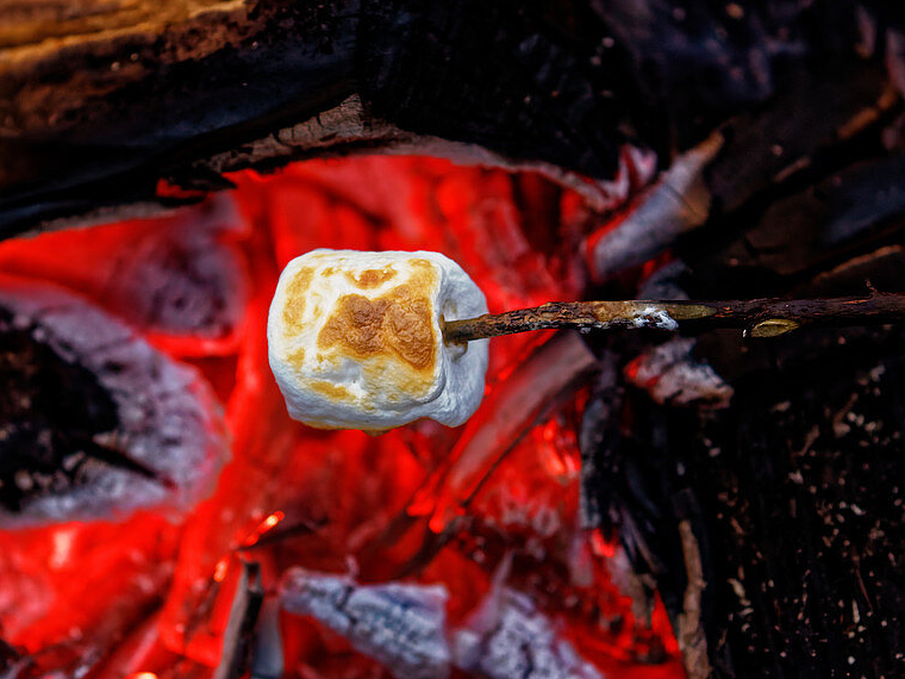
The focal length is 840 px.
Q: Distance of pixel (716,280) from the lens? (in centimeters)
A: 16.3 centimeters from the camera.
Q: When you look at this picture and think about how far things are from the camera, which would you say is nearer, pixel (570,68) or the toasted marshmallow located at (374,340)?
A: I'd say the toasted marshmallow located at (374,340).
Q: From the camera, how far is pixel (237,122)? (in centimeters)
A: Estimated at 15.9 centimeters.
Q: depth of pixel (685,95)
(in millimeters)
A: It's about 176 millimeters away.
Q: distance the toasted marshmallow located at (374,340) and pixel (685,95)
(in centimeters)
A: Just about 9.7 centimeters.
